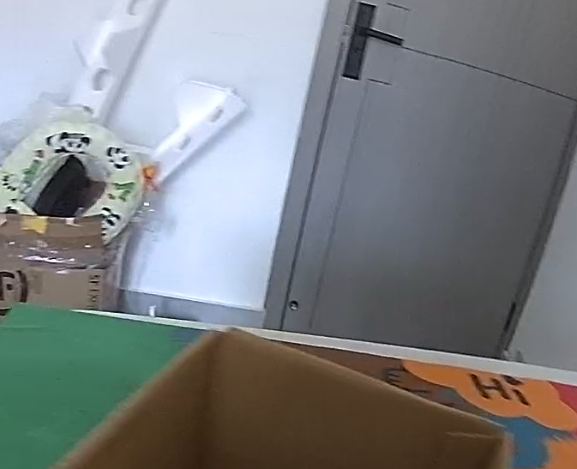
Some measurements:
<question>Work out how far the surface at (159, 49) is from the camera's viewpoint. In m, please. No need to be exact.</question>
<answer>roughly 1.8 m</answer>
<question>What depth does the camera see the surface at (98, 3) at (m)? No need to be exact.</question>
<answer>roughly 1.7 m</answer>
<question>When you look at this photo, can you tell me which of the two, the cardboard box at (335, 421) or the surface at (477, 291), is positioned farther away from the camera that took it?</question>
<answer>the surface at (477, 291)</answer>
